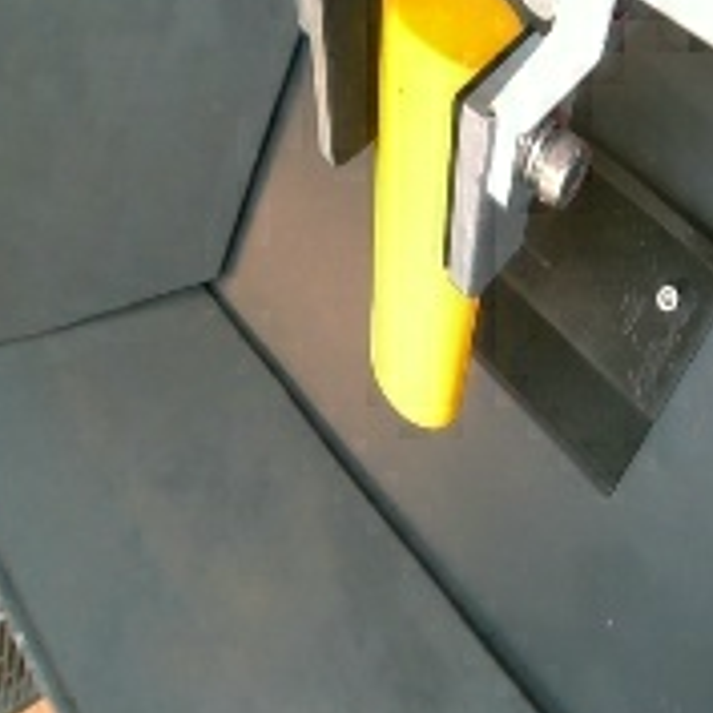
Question: Depth to the surface at 114,360, please. Use centimetres.
Answer: 48.8

Question: Judging from the image, how far is the surface at 114,360 from the surface at 686,541? Use centimetres.
Answer: 39.9

Question: What distance separates the surface at 296,143 from the camera? Use centimetres.
Answer: 44.3

Question: Can you tell how far the surface at 2,429 is from the camera? Use centimetres.
Answer: 47.8

Question: Depth estimate for the surface at 533,545, please. Use centimetres.
Answer: 37.6

Question: How far does the camera sit from the surface at 686,541? Use centimetres.
Answer: 32.6

Question: depth from camera for the surface at 320,533
Use centimetres.
Answer: 42.6

